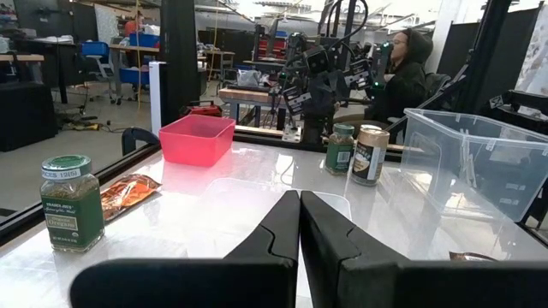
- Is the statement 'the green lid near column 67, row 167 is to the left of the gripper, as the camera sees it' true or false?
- True
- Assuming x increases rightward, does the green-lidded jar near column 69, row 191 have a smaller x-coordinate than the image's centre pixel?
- Yes
